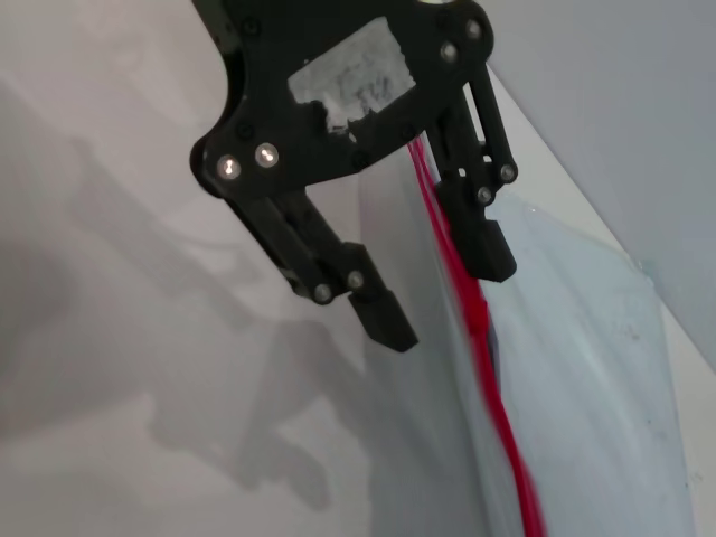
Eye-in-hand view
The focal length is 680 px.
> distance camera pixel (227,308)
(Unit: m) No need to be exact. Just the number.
0.30
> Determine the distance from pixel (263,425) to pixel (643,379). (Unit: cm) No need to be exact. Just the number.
23
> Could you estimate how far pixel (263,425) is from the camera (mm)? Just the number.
276
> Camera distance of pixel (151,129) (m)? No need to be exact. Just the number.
0.33
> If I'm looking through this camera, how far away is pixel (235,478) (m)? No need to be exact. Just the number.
0.26
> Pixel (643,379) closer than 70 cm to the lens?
yes
